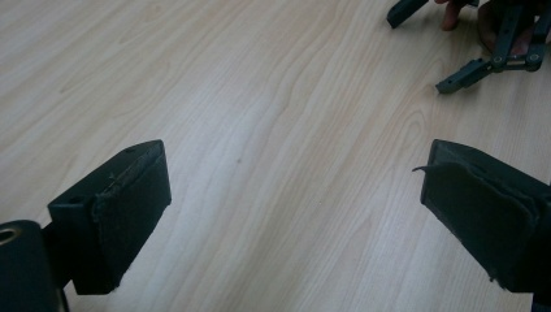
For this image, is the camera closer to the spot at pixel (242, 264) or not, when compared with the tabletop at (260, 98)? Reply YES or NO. YES
